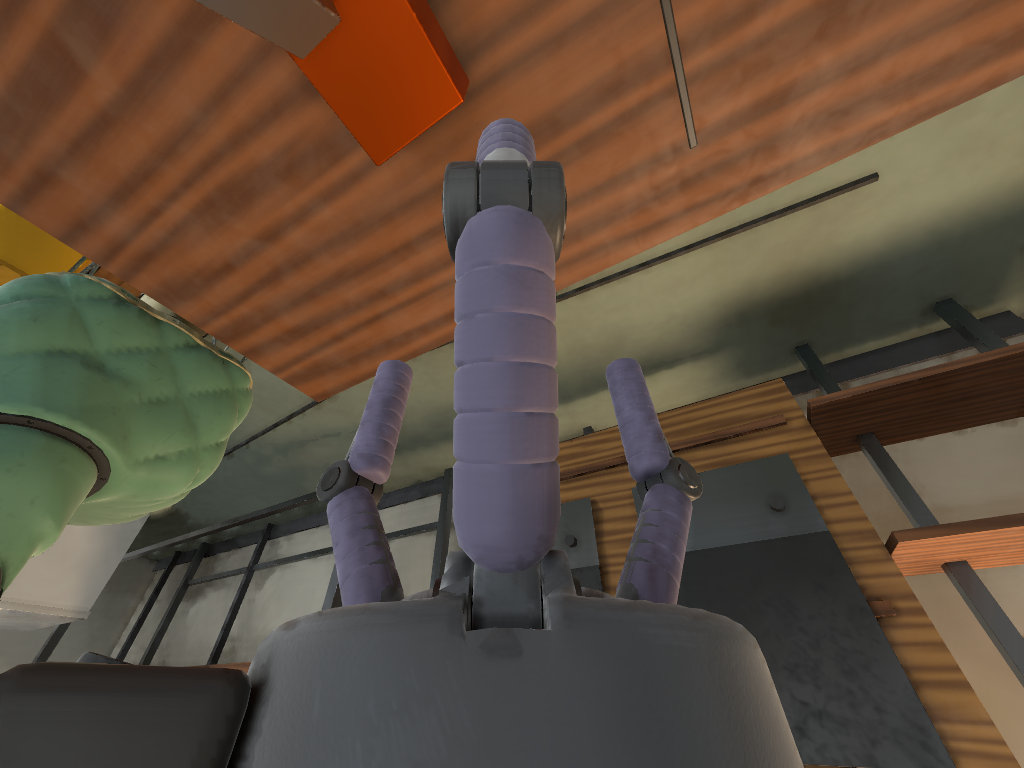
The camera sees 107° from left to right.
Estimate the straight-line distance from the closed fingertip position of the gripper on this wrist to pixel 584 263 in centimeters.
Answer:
36.0

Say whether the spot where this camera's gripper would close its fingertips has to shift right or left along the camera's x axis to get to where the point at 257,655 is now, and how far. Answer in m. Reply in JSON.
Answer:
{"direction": "left", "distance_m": 0.033}

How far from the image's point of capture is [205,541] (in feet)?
12.542

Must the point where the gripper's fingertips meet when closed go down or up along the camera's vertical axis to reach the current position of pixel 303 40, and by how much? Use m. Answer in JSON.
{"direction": "up", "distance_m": 0.173}

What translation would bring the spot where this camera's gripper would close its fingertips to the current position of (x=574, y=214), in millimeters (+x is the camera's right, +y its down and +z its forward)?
(69, -164, 280)

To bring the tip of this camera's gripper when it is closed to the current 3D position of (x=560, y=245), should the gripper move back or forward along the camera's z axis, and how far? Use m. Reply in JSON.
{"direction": "back", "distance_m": 0.079}

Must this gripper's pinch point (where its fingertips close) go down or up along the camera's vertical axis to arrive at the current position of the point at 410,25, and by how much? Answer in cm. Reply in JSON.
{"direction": "up", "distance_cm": 21.6}

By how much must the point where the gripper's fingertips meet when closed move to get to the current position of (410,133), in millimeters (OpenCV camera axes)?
(-79, -176, 165)

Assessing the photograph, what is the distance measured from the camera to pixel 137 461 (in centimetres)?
53.2

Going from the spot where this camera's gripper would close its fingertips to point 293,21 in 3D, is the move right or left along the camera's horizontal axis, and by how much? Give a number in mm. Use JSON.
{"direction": "left", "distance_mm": 114}

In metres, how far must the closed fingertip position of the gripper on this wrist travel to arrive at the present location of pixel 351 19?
0.268

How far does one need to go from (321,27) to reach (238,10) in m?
0.043

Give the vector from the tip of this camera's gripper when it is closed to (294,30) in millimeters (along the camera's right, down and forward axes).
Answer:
(-117, -171, 74)

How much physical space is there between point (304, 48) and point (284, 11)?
1.06 inches

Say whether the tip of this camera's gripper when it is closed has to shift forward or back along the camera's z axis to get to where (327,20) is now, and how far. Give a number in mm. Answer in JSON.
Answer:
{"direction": "forward", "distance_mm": 77}

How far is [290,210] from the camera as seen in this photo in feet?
1.339

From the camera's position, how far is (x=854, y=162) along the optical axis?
1.148 m

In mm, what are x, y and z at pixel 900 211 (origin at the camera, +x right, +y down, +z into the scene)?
(1299, -577, 1262)

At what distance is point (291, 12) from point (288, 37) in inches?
0.61

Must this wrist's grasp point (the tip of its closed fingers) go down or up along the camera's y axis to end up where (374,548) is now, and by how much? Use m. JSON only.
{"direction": "down", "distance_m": 0.064}
